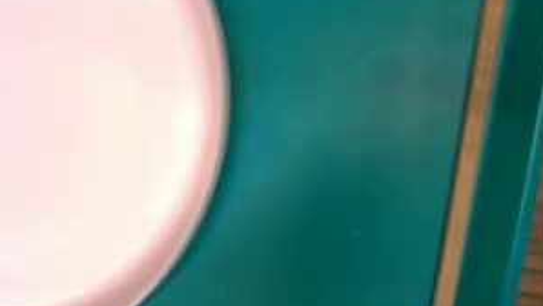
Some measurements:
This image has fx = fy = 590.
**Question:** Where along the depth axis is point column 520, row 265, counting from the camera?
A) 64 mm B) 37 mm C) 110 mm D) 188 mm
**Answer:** D) 188 mm

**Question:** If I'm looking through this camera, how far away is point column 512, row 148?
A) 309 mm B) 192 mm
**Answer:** B) 192 mm

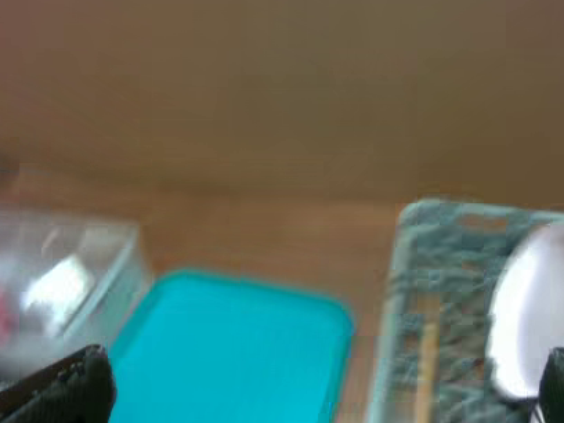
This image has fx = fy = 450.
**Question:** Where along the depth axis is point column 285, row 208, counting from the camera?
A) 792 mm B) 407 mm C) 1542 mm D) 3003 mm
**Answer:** A) 792 mm

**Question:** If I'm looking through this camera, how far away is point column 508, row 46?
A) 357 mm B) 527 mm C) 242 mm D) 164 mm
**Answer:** B) 527 mm

